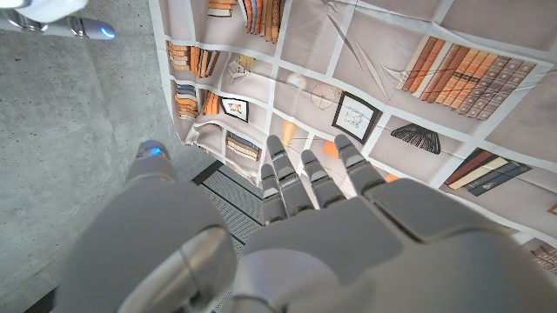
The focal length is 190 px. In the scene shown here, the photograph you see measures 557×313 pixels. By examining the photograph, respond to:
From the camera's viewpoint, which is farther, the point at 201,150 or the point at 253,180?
the point at 201,150

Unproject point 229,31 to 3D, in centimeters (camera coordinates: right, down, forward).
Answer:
(-13.8, -36.8, 59.7)

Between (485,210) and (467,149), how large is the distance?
0.523 feet

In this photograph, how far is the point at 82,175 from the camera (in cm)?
83.8

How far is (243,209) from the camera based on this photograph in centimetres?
154.7

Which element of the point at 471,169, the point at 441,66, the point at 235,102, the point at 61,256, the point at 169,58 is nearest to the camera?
the point at 441,66

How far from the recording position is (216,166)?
1779 mm

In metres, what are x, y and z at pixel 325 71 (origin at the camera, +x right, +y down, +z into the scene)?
(0.136, -0.217, 0.510)

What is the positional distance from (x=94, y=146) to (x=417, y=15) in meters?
1.159

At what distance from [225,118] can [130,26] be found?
473 mm

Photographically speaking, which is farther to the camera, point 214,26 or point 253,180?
point 253,180

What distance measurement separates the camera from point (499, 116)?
0.388m

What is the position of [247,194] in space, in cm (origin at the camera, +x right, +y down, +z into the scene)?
(-22.7, 25.9, 165.0)

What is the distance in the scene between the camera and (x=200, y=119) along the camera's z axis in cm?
81.8

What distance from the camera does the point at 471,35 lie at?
36.1 centimetres

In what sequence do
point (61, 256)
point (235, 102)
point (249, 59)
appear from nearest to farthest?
1. point (249, 59)
2. point (235, 102)
3. point (61, 256)

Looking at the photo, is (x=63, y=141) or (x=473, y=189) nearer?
(x=473, y=189)

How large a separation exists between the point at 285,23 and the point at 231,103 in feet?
0.988

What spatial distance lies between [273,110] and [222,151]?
355 millimetres

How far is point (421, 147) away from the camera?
1.572 ft

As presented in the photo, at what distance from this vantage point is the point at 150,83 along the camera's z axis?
91.7cm

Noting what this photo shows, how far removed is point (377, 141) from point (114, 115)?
103.0cm

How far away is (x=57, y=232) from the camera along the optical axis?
0.858m
